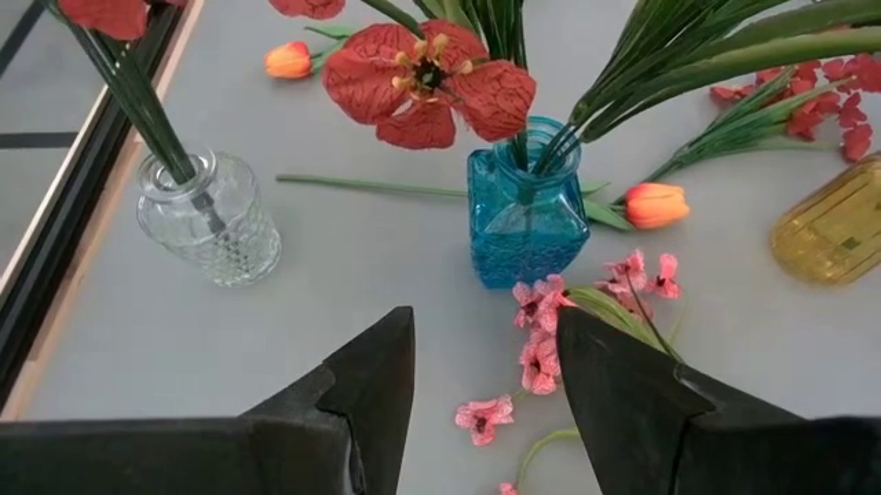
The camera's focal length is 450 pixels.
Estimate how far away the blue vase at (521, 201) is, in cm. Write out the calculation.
Real size ≈ 6.6 cm
Opposite edges: (469, 207), (583, 195)
Size in the image = sqrt((583 - 469)^2 + (207 - 195)^2) = 115 px
Distance = focal length * real size / size in the image = 450 * 6.6 / 115 = 25.8 cm
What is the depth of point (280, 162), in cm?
39.1
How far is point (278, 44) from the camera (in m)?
0.469
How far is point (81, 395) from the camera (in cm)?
29.4
